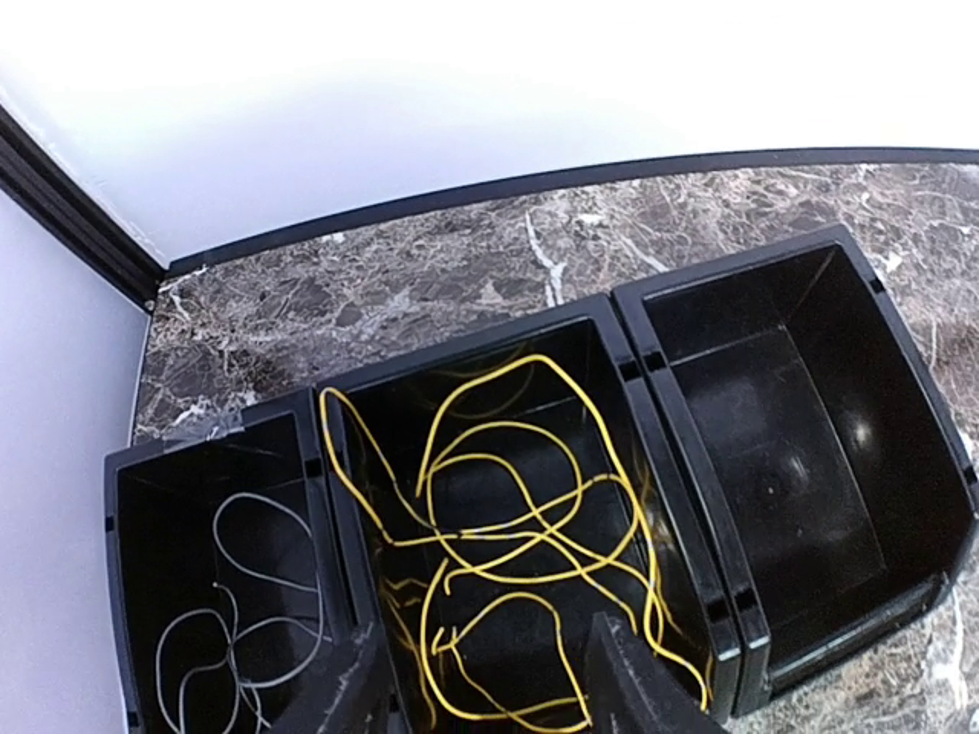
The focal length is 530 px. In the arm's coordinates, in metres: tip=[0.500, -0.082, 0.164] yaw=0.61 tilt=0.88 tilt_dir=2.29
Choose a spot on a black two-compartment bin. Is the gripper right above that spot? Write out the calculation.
Black two-compartment bin: at (820, 451)
Going straight down, the gripper lands at: (530, 624)
Error right in the image ≈ 0.154 m
Error up in the image ≈ 0.067 m
Image right, in the arm's axes = (cos(yaw), sin(yaw)) = (cos(0.61), sin(0.61)) = (0.820, 0.573)
Image up, in the arm's axes = (-sin(yaw), cos(yaw)) = (-0.573, 0.820)
Move = error right * image right + error up * image up = 0.154 * (0.820, 0.573) + 0.067 * (-0.573, 0.820) = (0.088, 0.143) m
Goal = tip + move = (0.500, -0.082) + (0.088, 0.143) = (0.588, 0.061) m
Length of the move = sqrt(0.088^2 + 0.143^2) = 0.168 m
Lined up (within 0.02 m)? 0.168 >= 0.02, so no
